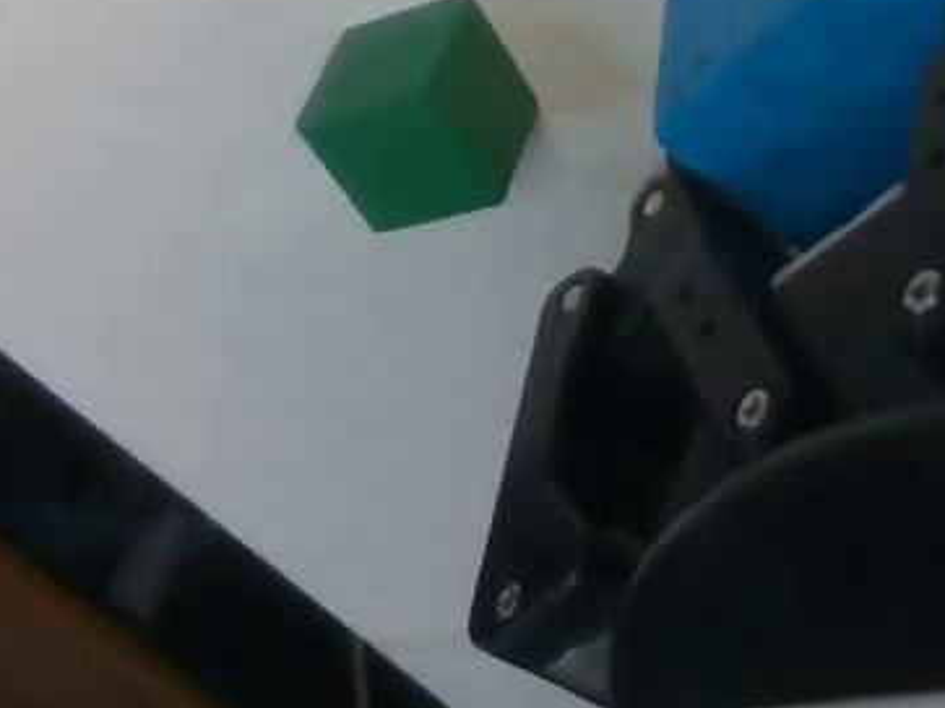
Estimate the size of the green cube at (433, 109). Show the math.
True size ≈ 6.7 cm
Edge pixels: (331, 174), (510, 62)
Size in pixels = sqrt((510 - 331)^2 + (174 - 62)^2) = 211 px
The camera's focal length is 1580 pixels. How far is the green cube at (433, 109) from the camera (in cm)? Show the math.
Distance = focal length * true size / size in pixels = 1580 * 6.7 / 211 = 50.2 cm
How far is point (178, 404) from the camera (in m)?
0.680
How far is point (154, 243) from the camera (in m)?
0.611
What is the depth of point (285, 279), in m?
0.611
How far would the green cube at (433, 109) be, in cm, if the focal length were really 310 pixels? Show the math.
Distance = focal length * true size / size in pixels = 310 * 6.7 / 211 = 9.8 cm
